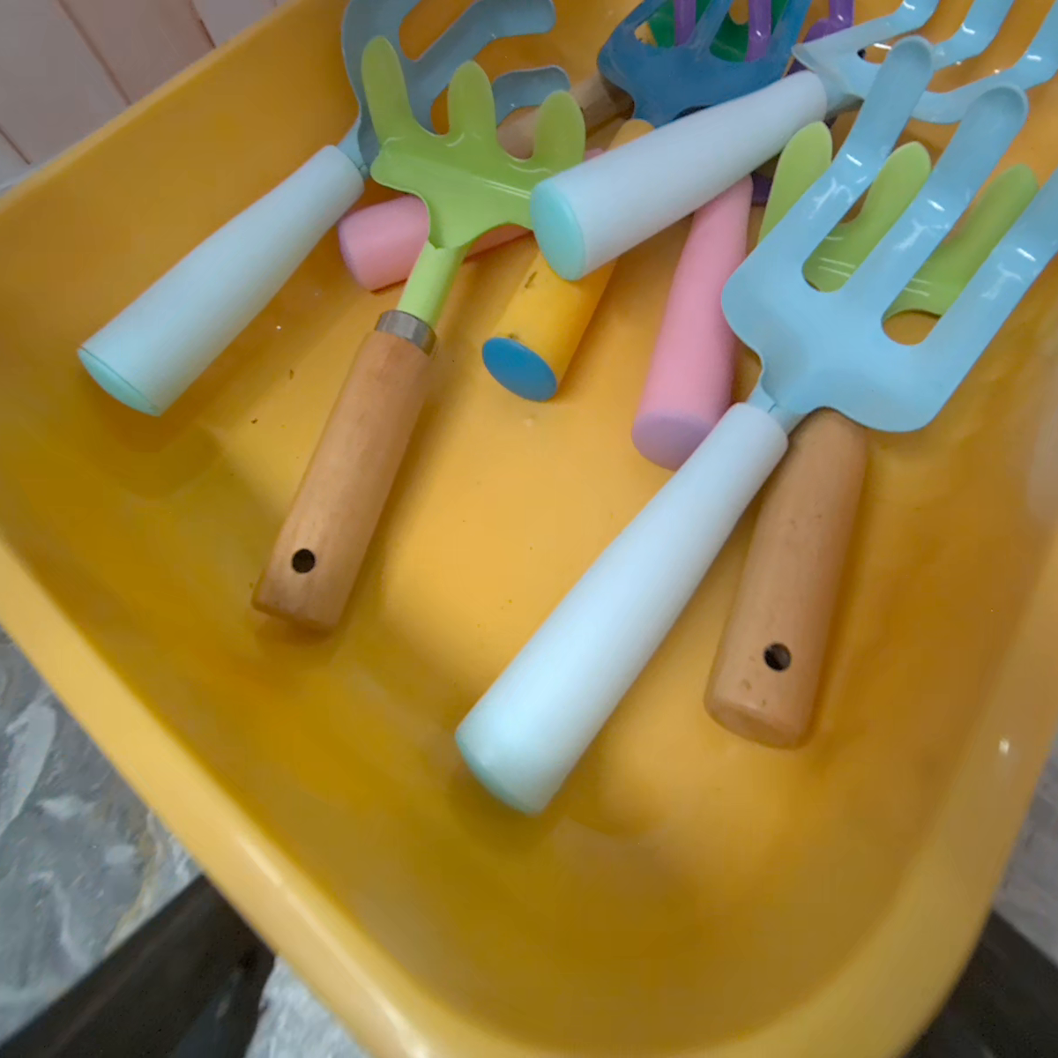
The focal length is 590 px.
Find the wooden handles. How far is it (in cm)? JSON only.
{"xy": [353, 478], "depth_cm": 14.9}
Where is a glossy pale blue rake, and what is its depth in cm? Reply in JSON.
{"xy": [838, 350], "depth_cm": 14.2}
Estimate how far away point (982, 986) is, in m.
0.07
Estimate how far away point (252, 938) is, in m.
0.08
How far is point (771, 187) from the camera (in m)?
0.19
